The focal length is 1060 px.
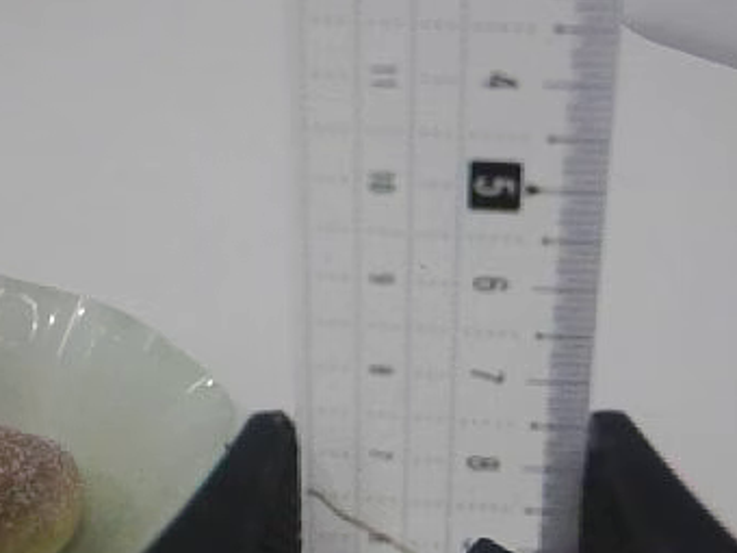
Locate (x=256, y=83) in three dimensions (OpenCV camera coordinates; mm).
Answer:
(-76, -131, 724)

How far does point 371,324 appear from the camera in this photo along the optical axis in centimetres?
11.0

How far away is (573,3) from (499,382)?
3.9 centimetres

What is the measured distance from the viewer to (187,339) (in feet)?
1.607

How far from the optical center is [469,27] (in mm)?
96

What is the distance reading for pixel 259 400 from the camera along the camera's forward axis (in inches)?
18.08

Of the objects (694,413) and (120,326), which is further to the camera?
(694,413)

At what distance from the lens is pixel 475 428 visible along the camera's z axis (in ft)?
0.368

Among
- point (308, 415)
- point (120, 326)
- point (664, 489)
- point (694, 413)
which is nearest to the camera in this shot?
point (664, 489)

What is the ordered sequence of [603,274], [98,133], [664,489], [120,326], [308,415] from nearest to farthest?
[664,489] < [308,415] < [120,326] < [603,274] < [98,133]

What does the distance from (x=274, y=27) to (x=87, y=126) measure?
8.40 inches

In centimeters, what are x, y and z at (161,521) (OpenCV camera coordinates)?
(-6.7, 8.0, 36.0)

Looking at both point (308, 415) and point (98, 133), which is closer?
point (308, 415)

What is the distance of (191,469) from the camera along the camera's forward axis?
361 mm

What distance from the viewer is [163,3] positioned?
834mm

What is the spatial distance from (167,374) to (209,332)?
100 mm

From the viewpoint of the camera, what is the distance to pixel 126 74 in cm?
71.8

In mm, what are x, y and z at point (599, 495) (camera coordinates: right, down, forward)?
(21, 20, 98)

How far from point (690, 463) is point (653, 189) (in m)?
0.245

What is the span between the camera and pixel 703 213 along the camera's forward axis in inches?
24.96

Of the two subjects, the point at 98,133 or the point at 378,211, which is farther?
the point at 98,133

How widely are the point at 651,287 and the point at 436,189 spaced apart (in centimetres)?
48.1

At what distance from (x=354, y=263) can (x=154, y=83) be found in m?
0.630
